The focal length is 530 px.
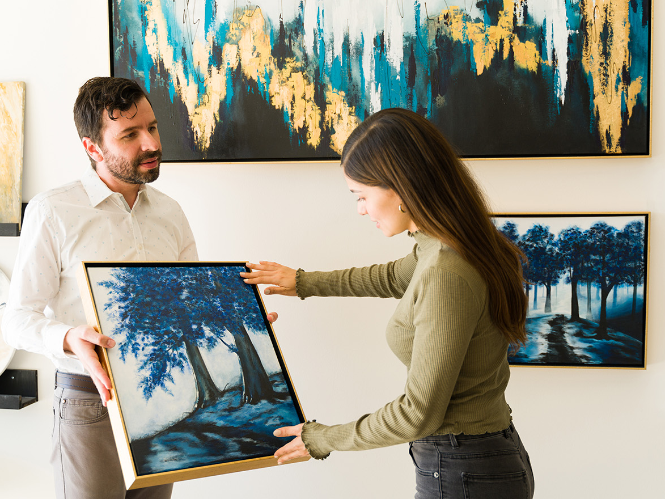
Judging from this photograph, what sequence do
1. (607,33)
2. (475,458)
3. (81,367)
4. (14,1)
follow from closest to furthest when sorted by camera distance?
(475,458) < (81,367) < (607,33) < (14,1)

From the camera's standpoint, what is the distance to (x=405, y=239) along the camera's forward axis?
1.89m

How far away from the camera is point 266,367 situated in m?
1.36

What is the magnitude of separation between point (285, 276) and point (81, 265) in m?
0.56

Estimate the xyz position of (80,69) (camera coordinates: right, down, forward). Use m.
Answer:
(-0.96, -0.69, 2.04)

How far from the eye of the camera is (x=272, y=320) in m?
1.53

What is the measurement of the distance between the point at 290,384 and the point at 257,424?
0.48 ft

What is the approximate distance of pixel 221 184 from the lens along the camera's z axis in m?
2.00

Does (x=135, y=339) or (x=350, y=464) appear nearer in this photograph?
(x=135, y=339)

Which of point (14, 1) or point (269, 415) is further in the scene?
point (14, 1)

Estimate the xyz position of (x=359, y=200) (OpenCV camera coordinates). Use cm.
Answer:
(6, -12, 123)

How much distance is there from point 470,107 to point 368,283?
73cm

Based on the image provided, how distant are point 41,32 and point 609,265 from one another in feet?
7.42

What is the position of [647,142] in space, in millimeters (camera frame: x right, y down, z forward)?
(1058, -359, 1728)

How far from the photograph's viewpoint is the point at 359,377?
1.97 meters

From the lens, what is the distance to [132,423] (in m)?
1.13

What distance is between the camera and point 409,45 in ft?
5.95

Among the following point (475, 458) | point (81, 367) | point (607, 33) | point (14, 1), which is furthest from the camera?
point (14, 1)

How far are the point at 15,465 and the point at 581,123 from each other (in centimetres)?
252

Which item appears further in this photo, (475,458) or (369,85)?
(369,85)

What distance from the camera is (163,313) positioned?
1.31m

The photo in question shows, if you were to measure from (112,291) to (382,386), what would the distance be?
1.07 m

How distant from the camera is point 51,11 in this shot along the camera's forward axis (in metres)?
2.04
